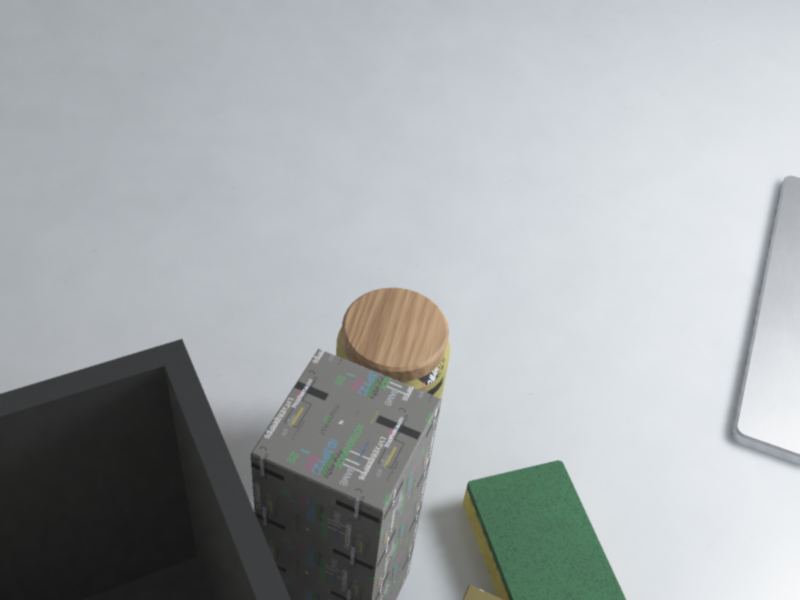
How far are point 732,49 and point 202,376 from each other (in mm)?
702

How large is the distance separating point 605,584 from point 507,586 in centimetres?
6.5

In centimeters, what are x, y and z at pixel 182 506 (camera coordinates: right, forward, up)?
(-13.4, 62.4, -12.8)

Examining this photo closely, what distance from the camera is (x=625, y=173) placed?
0.968 metres

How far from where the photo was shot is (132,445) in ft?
1.817

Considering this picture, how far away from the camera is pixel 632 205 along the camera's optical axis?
3.083 feet

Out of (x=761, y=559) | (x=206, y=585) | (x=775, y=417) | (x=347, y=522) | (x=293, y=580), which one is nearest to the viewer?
(x=347, y=522)

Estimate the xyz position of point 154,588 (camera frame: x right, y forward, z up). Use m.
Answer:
(-0.161, 0.664, -0.190)

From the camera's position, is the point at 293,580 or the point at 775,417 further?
the point at 775,417

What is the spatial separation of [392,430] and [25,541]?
23.1 centimetres

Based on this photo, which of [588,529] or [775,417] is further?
[775,417]

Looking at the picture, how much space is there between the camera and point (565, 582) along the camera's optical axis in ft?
2.166

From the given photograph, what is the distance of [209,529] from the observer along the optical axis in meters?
0.546

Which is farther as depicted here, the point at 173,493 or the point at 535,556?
the point at 535,556

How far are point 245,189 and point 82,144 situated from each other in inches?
6.38

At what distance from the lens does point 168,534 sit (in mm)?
642

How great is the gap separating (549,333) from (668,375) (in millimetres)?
101

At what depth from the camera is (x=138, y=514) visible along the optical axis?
60.9cm

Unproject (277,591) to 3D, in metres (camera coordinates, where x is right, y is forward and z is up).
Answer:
(-0.054, 0.442, -0.128)

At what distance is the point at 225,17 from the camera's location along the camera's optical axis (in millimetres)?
1080

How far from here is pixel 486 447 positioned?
75.7 cm

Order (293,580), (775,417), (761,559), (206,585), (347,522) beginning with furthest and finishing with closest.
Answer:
(775,417)
(761,559)
(206,585)
(293,580)
(347,522)

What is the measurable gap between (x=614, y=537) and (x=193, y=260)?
40.8cm
